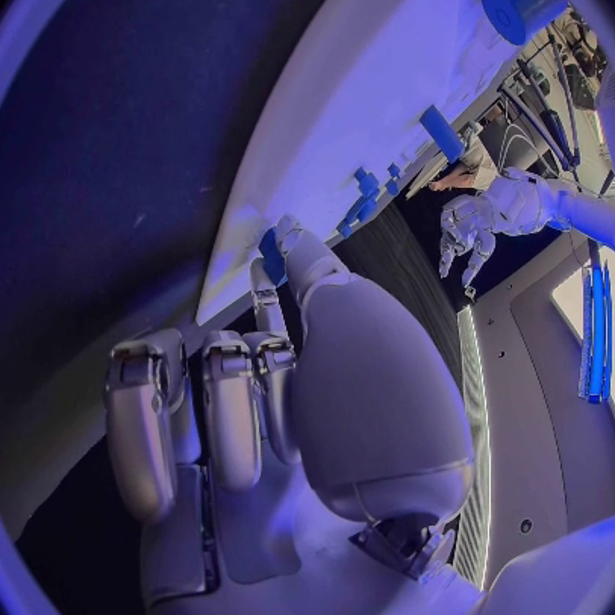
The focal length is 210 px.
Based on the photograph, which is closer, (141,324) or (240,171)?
(240,171)

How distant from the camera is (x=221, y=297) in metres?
0.16

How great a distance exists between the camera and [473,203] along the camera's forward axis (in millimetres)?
305

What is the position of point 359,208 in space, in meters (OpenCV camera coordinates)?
(0.070, -0.107, 0.258)

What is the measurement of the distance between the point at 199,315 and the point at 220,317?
2.46 inches

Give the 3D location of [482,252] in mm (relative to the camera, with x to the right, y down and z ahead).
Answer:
(329, -85, 296)

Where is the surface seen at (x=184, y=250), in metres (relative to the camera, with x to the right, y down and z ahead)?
(-0.059, -0.022, 0.087)

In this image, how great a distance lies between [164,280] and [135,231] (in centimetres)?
3.8

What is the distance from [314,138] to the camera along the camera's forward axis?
0.203 feet

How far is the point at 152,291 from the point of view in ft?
0.28

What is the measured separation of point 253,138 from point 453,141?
0.14m

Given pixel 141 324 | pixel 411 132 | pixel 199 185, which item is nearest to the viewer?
pixel 199 185

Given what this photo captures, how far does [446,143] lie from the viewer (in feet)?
0.36

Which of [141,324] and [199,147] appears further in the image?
[141,324]

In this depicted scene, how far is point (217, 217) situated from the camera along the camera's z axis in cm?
9.0

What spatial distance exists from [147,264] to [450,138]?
0.19 m

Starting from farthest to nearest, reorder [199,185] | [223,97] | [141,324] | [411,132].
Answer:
[411,132]
[141,324]
[199,185]
[223,97]

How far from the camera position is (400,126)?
106mm

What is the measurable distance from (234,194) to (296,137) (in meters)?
0.04

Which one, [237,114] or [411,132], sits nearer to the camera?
[237,114]

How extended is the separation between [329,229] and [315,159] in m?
0.20

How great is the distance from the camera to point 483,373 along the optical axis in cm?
153.0

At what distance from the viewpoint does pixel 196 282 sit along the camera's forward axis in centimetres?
11.9
